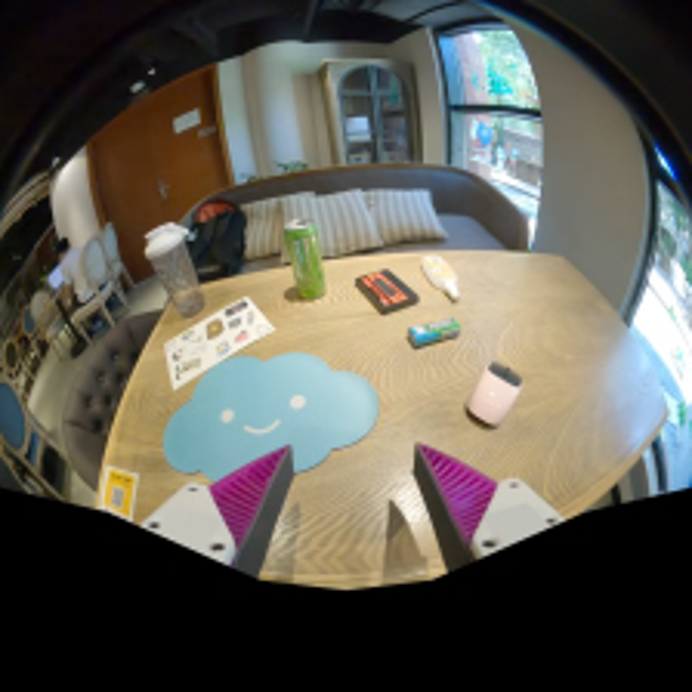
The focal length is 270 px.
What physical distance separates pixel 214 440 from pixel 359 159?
2612 millimetres

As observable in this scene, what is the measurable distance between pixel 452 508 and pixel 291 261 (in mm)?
465

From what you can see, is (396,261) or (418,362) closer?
(418,362)

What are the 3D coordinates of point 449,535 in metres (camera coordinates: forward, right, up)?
(0.075, 0.038, -0.071)

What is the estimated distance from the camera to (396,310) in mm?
475

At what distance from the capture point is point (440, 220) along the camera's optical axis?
1.269 meters

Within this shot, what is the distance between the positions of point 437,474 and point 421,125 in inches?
109.83

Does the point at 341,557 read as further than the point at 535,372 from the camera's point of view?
No

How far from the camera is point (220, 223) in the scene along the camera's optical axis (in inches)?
48.88

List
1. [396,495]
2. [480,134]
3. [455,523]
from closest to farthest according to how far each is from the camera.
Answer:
[455,523] < [396,495] < [480,134]

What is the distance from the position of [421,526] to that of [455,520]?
20.1 cm

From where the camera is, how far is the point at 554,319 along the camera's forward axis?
0.420 metres

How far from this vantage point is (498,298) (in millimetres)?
479

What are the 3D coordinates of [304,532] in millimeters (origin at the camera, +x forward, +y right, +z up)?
(234, -45, -200)

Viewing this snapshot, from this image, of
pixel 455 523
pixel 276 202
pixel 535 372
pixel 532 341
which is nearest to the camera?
pixel 455 523

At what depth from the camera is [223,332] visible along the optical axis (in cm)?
48.7

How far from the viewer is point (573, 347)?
364 millimetres

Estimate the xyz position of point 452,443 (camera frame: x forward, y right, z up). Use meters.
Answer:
(0.292, 0.127, -0.117)

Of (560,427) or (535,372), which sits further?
(535,372)

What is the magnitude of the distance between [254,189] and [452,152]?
1652 mm

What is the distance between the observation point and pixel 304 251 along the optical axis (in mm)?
451

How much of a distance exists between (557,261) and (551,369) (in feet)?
1.609

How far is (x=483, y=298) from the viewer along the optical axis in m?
0.483
